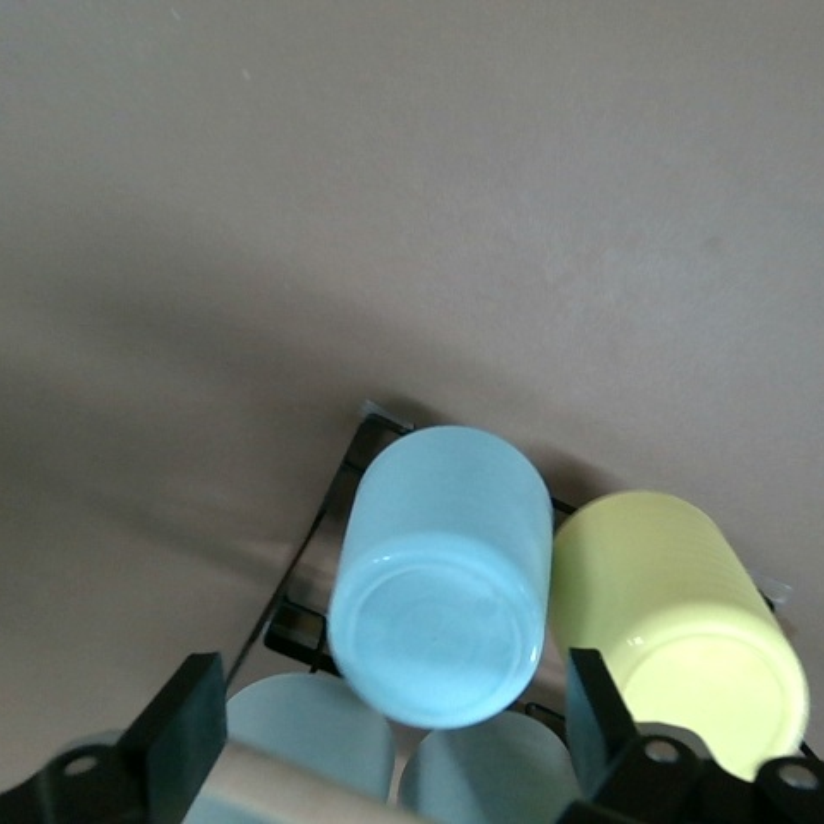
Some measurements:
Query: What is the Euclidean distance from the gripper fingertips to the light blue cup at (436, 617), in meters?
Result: 0.032
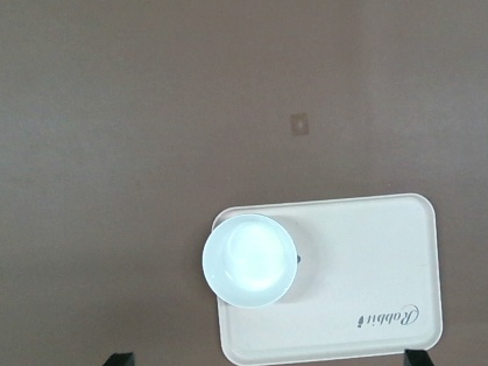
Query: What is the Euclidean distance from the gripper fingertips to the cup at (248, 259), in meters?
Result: 0.445
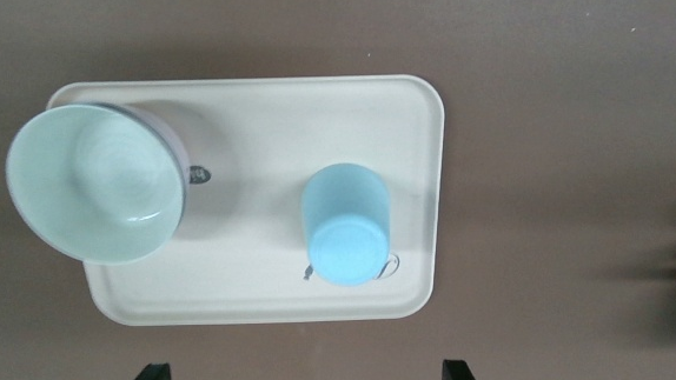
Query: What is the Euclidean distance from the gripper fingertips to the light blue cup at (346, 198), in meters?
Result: 0.173
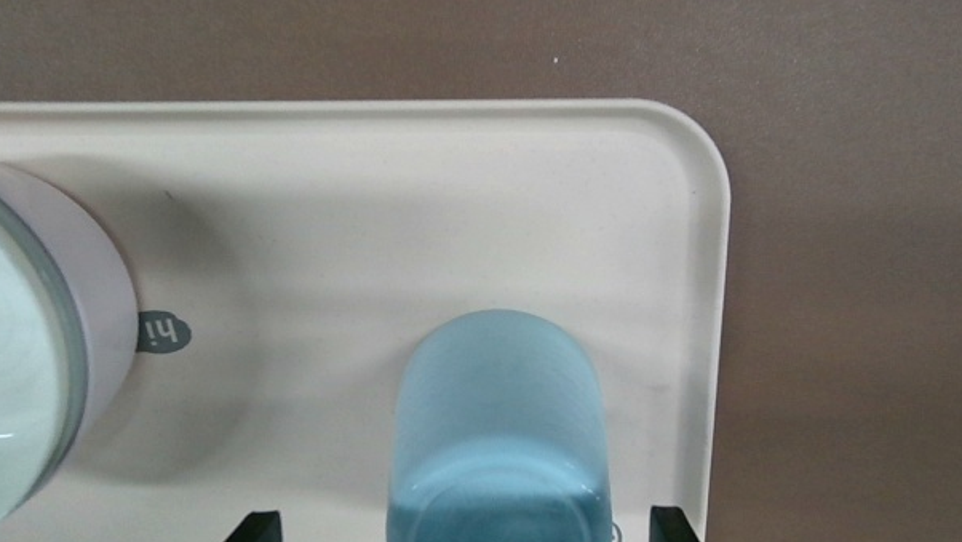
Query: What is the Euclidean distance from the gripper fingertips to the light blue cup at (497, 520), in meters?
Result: 0.024
